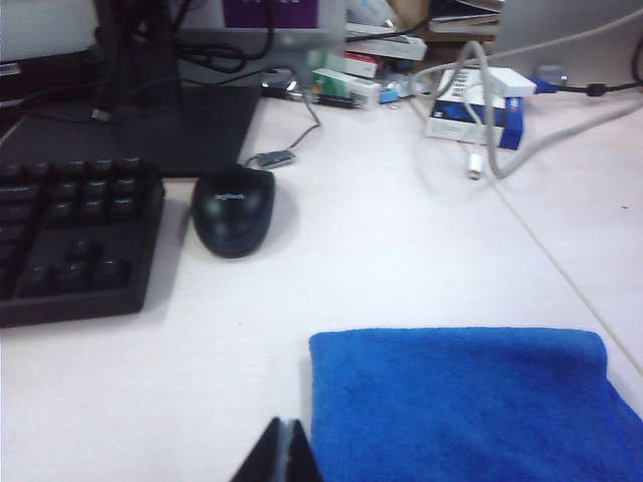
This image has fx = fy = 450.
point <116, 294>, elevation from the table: 22 mm
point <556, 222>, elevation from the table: 0 mm
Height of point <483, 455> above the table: 18 mm
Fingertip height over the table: 122 mm
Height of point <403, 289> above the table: 0 mm
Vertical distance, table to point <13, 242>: 34 mm
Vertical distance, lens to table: 210 mm
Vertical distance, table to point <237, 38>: 67 mm
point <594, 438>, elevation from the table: 18 mm
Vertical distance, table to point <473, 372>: 20 mm
